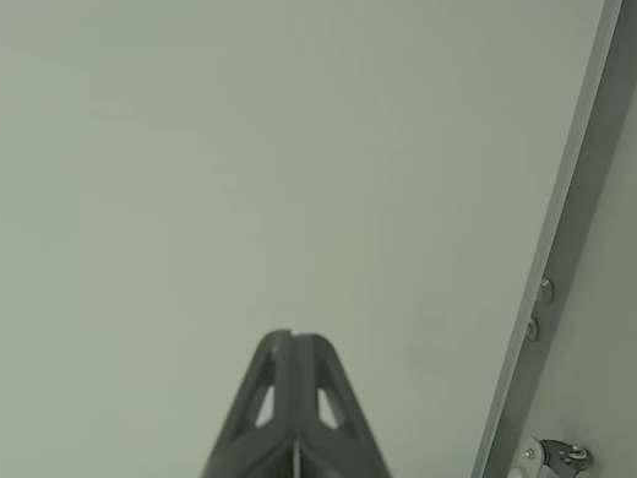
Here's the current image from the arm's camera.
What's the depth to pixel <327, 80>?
Roughly 66.5 centimeters from the viewpoint.
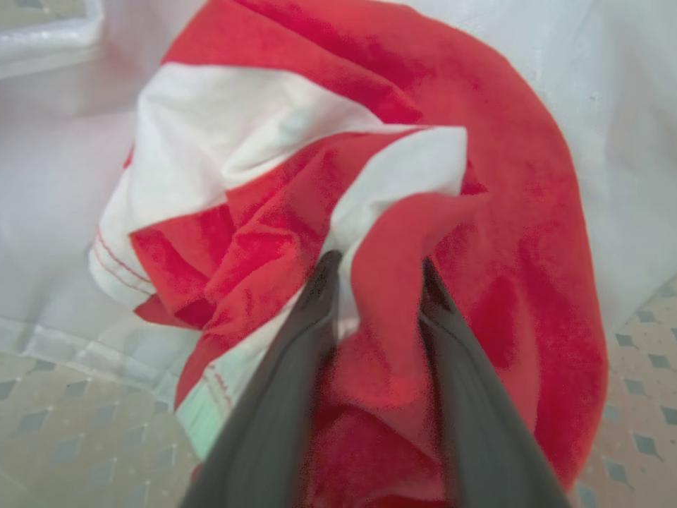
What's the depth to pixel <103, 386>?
Roughly 12.4 centimeters from the viewpoint.
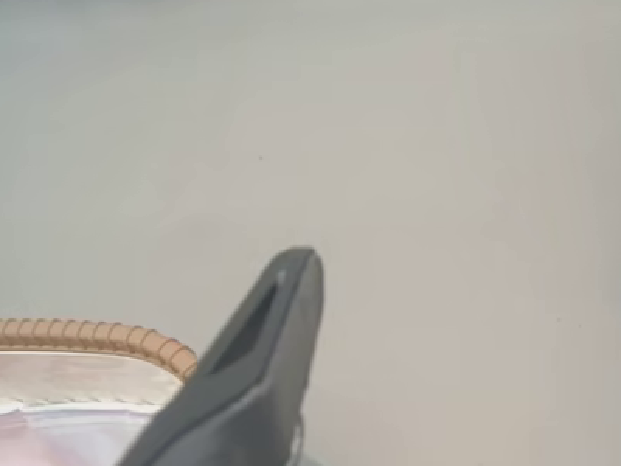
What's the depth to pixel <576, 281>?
Roughly 41.5 centimeters from the viewpoint.
